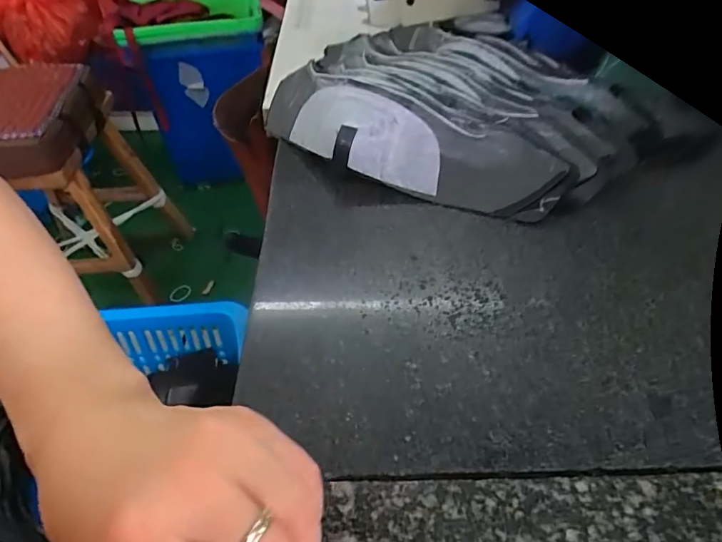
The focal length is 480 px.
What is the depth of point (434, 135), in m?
0.385
